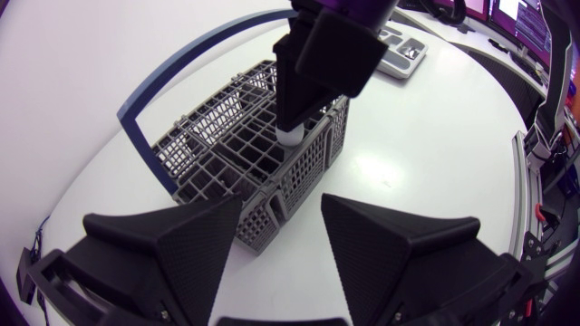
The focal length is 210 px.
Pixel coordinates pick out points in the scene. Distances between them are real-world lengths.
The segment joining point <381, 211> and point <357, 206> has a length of 11 mm.
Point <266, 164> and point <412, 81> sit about 449 mm from each other.
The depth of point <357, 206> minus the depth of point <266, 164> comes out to -106 mm.
